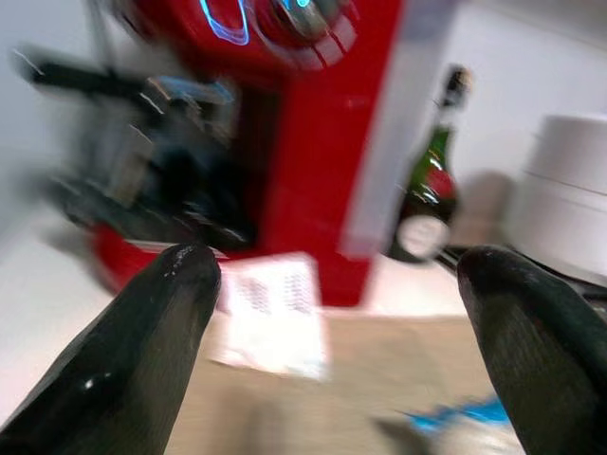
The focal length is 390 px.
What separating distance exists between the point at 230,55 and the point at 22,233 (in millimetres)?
264

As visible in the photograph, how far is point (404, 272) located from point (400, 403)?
0.792 feet

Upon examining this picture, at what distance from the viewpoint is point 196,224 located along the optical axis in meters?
0.342

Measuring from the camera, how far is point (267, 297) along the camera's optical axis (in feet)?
0.991

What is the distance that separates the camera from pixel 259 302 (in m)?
0.299

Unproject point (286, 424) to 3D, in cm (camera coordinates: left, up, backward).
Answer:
(1.1, -10.7, -21.1)

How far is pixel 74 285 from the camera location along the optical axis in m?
0.295

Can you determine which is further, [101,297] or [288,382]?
[101,297]

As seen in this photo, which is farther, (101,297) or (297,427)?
(101,297)

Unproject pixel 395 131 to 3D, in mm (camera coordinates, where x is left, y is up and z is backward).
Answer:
(-70, 79, -310)

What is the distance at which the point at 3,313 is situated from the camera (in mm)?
250

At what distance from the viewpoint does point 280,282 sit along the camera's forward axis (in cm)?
30.7

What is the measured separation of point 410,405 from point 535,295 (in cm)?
20.4

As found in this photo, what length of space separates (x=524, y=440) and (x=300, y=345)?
0.212m

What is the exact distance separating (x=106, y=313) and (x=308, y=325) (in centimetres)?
24.3

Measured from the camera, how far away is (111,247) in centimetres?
29.1

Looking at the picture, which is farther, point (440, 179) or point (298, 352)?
point (440, 179)

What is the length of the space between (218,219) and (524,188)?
1.227 ft

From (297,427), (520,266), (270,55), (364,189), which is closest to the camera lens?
(520,266)

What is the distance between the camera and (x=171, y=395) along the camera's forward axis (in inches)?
2.91

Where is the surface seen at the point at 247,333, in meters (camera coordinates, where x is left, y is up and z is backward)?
(0.043, -0.074, -0.274)

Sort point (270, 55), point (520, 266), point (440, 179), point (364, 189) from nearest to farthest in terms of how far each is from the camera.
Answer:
point (520, 266)
point (270, 55)
point (364, 189)
point (440, 179)

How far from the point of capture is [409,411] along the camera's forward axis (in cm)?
24.1
